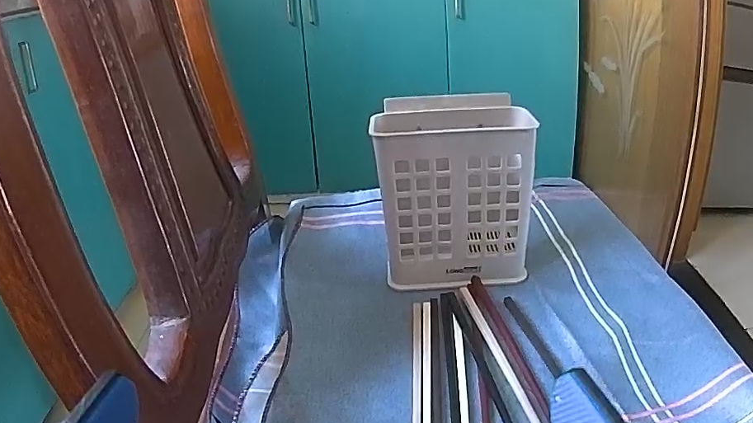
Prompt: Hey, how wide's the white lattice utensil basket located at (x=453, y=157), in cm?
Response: Best guess: 13.4 cm.

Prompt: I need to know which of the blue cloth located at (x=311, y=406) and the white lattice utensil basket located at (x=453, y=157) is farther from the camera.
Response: The white lattice utensil basket is further.

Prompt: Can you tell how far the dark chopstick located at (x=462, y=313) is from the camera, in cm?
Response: Roughly 42.3 cm from the viewpoint.

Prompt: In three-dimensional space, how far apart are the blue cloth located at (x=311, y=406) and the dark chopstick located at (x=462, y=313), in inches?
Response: About 6.1 in, straight-line.

